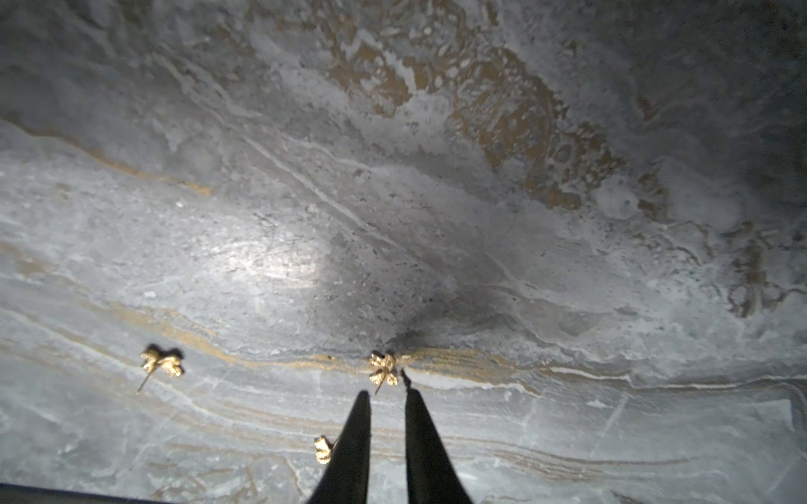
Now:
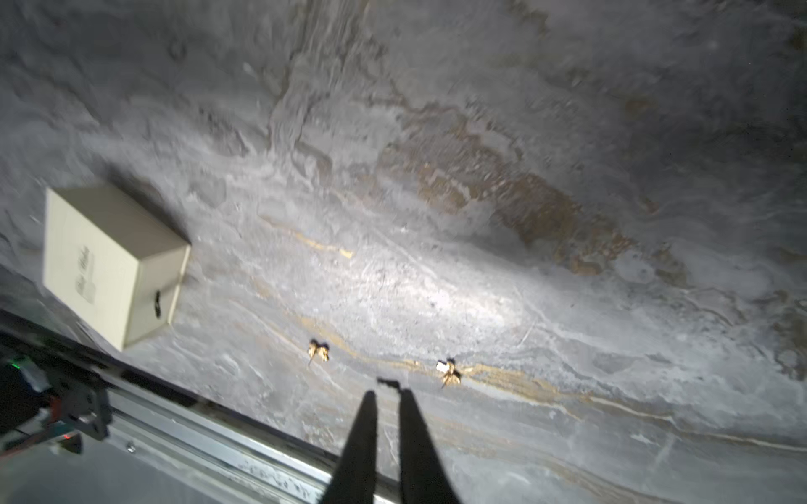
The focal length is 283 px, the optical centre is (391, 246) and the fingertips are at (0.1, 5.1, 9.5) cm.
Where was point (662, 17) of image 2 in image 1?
out of view
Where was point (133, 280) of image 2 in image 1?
out of view
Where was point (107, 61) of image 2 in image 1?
out of view
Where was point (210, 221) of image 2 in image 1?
out of view
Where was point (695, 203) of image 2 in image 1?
[693, 108]
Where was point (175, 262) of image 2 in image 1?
out of view
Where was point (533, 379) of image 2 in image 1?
[489, 356]
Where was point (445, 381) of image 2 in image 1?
[375, 378]
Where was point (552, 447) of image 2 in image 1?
[504, 433]
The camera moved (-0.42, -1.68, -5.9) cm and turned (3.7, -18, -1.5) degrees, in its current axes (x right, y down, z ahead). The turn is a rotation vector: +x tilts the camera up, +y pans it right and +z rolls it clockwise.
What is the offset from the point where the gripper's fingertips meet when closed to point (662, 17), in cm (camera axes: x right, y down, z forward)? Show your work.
Same point in image 1: out of view, so can't triangulate
Depth ≈ 10.7 cm
Right of the camera ≈ 10.3 cm
Down from the camera ≈ -8.1 cm
From the fingertips = (right, down, depth) - fingertips = (10.3, -8.1, 10.7) - (0.1, 5.1, 9.5) = (10.2, -13.2, 1.2) cm
Between the fingers? no
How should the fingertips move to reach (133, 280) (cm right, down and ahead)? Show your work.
Same point in image 1: out of view, so can't triangulate
Depth ≈ 17.8 cm
Right of the camera ≈ -16.3 cm
Down from the camera ≈ 2.0 cm
From the fingertips = (right, down, depth) - fingertips = (-16.3, 2.0, 17.8) - (0.1, 5.1, 9.5) = (-16.4, -3.1, 8.3) cm
Between the fingers? no
